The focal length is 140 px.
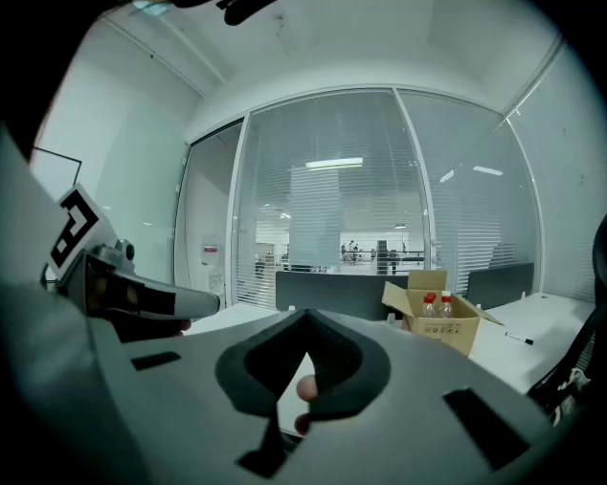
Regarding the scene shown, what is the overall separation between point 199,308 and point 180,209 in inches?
71.73

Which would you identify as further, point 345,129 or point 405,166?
point 345,129

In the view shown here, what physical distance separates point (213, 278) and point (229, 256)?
1.23 meters

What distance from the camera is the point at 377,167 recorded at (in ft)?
2.42

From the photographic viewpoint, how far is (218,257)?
2.08 metres

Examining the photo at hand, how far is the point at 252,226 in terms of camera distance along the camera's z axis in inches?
38.18

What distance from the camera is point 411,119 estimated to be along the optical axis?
0.64 meters

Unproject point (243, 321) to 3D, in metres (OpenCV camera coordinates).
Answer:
(-0.308, 0.411, 0.665)

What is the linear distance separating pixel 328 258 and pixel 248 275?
0.56 m

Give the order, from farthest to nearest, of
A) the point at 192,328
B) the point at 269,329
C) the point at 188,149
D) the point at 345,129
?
the point at 188,149 → the point at 345,129 → the point at 192,328 → the point at 269,329

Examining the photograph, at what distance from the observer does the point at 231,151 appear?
205.0 cm

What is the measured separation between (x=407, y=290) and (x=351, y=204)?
53.2 centimetres

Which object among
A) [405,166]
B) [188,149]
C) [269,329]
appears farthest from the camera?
[188,149]

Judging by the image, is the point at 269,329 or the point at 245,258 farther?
the point at 245,258

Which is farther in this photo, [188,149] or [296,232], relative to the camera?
[188,149]

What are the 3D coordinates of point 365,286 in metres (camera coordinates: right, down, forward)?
(0.316, 0.228, 0.692)

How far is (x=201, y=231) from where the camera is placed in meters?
1.84

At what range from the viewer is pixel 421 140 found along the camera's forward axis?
62.9 cm

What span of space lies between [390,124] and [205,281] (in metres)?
2.62

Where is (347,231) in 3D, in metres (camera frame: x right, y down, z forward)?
(0.248, -0.065, 0.798)

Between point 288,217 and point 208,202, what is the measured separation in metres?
1.80

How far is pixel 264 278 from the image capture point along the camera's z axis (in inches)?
36.27

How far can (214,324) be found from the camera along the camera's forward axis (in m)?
0.60
